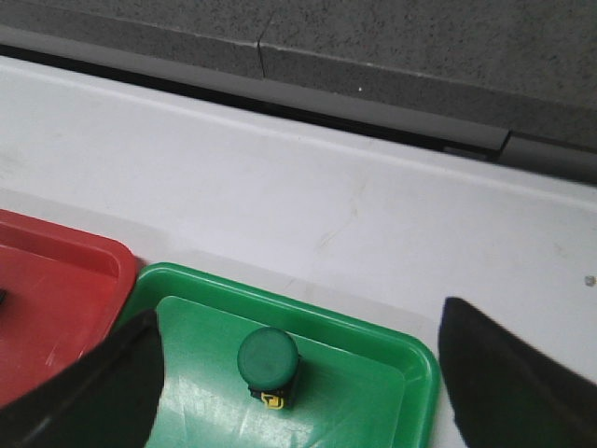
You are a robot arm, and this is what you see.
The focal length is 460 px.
**Question:** Compute the lateral displacement of the green tray at [367, 380] from the center of the fingertips. Answer in centimeters. Roughly is fine. Leave out the unit. Use signs: + is right.
**Answer:** +5

**Question:** Relative to the gripper, where exactly is the green button: left/right, above/below, ahead/behind, in centimeters? Roughly is fine. Leave out the unit. Use signs: + is right and down and forward.
**Answer:** -2, +11, +14

**Question:** So is the red tray at [67, 279] left of the fingers, or right of them?
**Answer:** left

**Question:** From the gripper's perspective, how far above or below its aim is the green tray at [367, 380], in centimeters? Roughly is fine. Leave out the unit. Count down as positive.
**Answer:** +17

**Question:** How far does the hand have to reach forward to get level with the red tray at [67, 279], in centimeters? Roughly is fine. Leave out the unit.
**Answer:** 26

